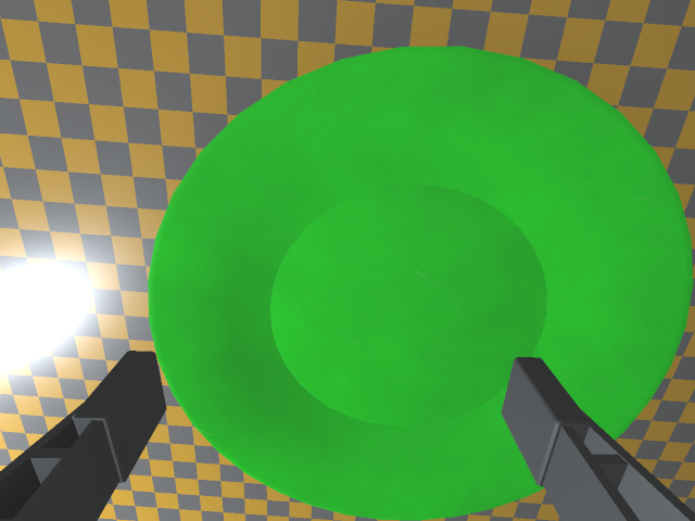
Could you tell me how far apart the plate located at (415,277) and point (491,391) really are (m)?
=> 0.081
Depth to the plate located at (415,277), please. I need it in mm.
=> 183
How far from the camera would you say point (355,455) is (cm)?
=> 21.7
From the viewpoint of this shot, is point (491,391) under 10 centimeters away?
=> No.
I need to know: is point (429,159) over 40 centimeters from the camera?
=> No.
